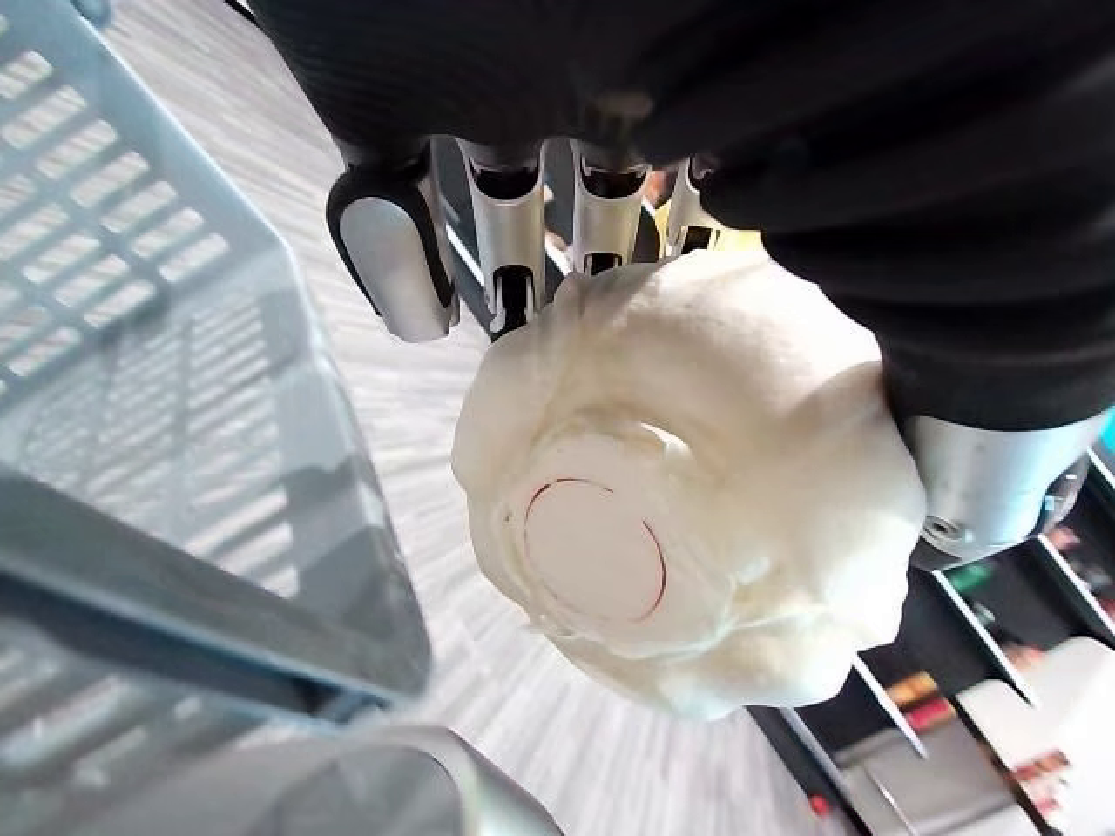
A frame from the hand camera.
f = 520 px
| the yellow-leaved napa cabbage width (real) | 8.3 cm |
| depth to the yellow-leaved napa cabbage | 8.8 cm |
